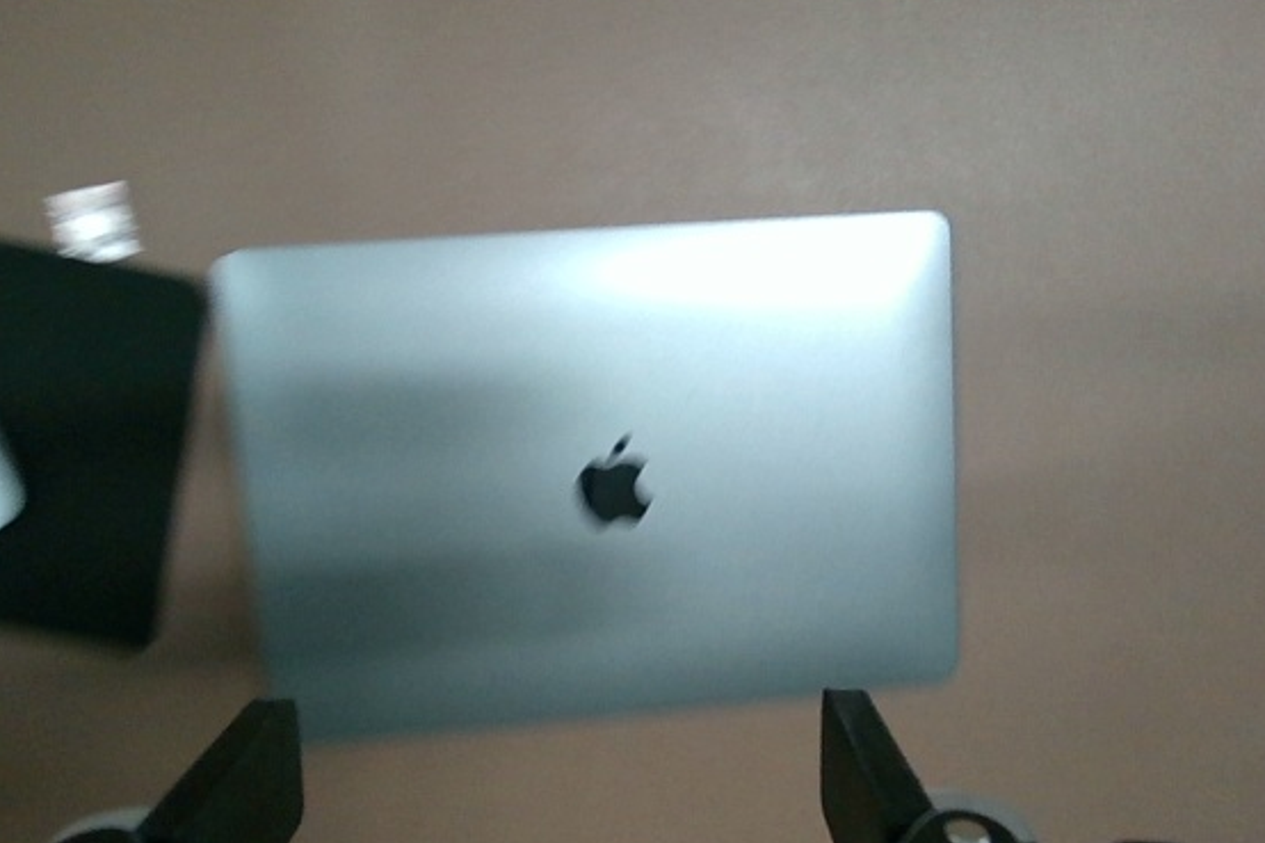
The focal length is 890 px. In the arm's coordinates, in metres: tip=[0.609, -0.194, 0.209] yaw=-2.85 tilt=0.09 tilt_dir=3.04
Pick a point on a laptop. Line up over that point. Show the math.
Laptop: at (610, 469)
Where the gripper would land: (556, 465)
Error right in the image: about 0.023 m
Error up in the image: about -0.003 m
Image right, in the arm's axes = (cos(yaw), sin(yaw)) = (cos(-2.85), sin(-2.85)) = (-0.958, -0.287)
Image up, in the arm's axes = (-sin(yaw), cos(yaw)) = (0.287, -0.958)
Move = error right * image right + error up * image up = 0.023 * (-0.958, -0.287) + (-0.003) * (0.287, -0.958) = (-0.023, -0.004) m
Target = tip + move = (0.609, -0.194) + (-0.023, -0.004) = (0.586, -0.198) m
Length of the move = sqrt((-0.023)^2 + (-0.004)^2) = 0.023 m
Lined up before moving (within 0.02 m)? 0.023 >= 0.02, so no
